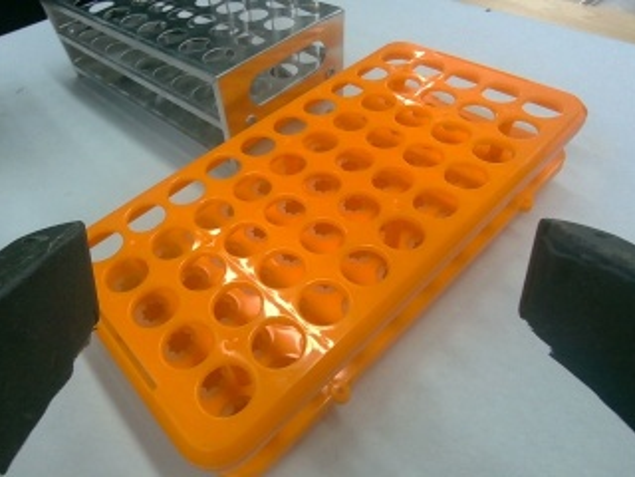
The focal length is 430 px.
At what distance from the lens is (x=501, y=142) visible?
210 mm

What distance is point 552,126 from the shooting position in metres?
0.216

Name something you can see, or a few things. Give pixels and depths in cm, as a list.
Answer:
- orange rack (324, 229): 18.5 cm
- metal rack (203, 50): 24.2 cm

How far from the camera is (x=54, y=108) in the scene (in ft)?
1.153

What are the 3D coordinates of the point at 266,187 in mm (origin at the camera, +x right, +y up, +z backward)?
(-24, 24, -204)

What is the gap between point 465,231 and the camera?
0.179m

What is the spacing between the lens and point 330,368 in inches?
5.72

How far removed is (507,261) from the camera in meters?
0.225

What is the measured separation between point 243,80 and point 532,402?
205mm

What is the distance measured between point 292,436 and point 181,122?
218 mm

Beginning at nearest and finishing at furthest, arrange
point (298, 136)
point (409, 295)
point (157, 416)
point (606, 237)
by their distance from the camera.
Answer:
point (606, 237) → point (157, 416) → point (409, 295) → point (298, 136)

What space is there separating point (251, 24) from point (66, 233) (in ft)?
0.732

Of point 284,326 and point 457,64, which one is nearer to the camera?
point 284,326

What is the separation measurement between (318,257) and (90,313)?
100 mm

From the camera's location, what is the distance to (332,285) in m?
0.163

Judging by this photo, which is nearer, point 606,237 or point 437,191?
point 606,237

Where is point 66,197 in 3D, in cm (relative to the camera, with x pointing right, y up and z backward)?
(-16.9, 2.7, -27.5)

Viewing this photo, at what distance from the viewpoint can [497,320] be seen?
204mm
